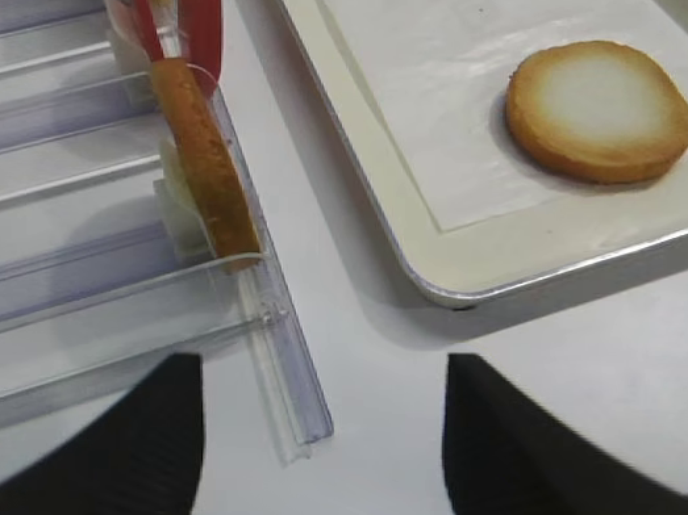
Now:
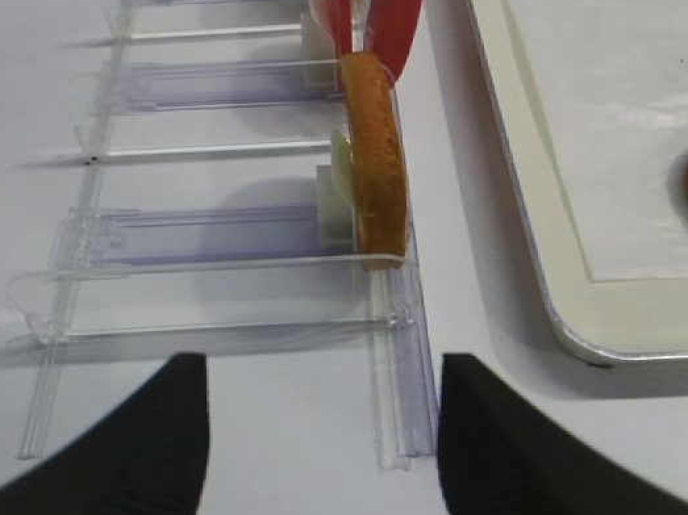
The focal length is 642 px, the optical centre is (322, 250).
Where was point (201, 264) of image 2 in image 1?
[57, 309]
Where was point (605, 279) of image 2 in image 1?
[453, 227]
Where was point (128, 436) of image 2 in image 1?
on the gripper
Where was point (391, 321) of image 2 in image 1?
[265, 317]
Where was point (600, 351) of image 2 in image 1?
[458, 295]
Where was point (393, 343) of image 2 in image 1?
[272, 338]
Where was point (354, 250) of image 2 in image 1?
[213, 256]
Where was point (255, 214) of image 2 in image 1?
[105, 244]
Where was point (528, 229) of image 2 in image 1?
[373, 197]
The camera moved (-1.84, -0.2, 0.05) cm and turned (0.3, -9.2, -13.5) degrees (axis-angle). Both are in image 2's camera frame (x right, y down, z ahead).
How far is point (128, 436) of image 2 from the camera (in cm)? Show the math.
In image 1: it moves with the camera, so can't triangulate
Estimated depth ≈ 8.5 cm
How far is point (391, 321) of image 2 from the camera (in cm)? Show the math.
In image 1: (265, 317)
Lens distortion: small
Without the rotation = (265, 317) rotated by (-0.3, 9.2, 13.5) degrees = (353, 317)
Shift in x = 353 − 391 = -38 px
Pixels from centre = 353 − 322 = 31 px
Depth = (focal length × move right − pixels from centre × move ahead) ÷ shift = (642 × (-1.84) − 31 × 0.05) ÷ (-38) = (-1181.28 − 1.55) ÷ (-38) = -1182.83 ÷ (-38) = 31.1 cm
